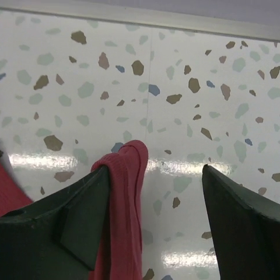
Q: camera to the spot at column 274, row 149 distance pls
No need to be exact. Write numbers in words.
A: Twenty-seven centimetres
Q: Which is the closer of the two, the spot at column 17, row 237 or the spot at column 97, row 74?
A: The spot at column 17, row 237
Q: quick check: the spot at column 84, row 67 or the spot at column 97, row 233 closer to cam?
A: The spot at column 97, row 233
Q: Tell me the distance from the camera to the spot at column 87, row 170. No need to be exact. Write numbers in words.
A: Twenty-six centimetres
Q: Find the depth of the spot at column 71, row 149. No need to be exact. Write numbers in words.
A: Twenty-six centimetres
